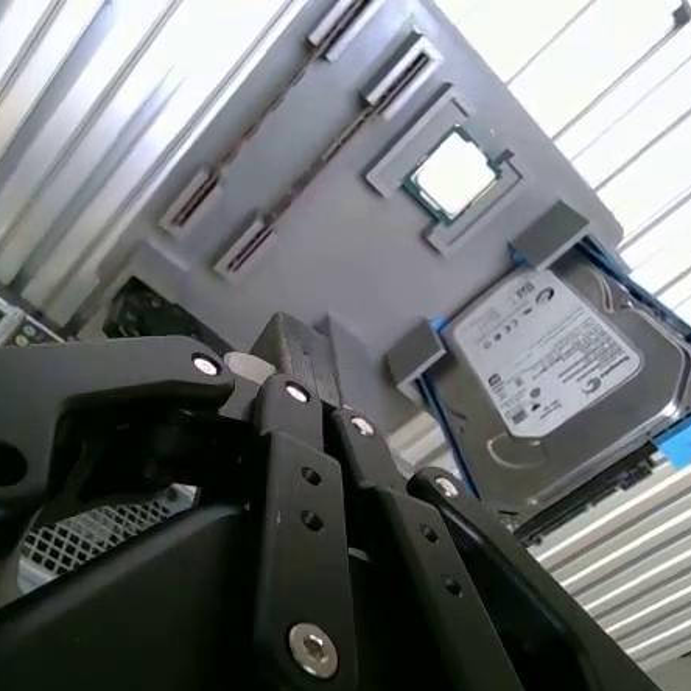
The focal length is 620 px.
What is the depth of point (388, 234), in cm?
33.2
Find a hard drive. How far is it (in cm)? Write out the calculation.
Location: (562, 374)
Endpoints: (458, 455), (654, 309)
Size in pixels = sqrt((654 - 458)^2 + (455 - 309)^2) = 244 px
Physical size ≈ 10.2 cm
Depth = focal length * physical size / size in pixels = 620 * 10.2 / 244 = 25.9 cm
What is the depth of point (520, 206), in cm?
32.3
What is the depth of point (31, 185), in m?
0.326
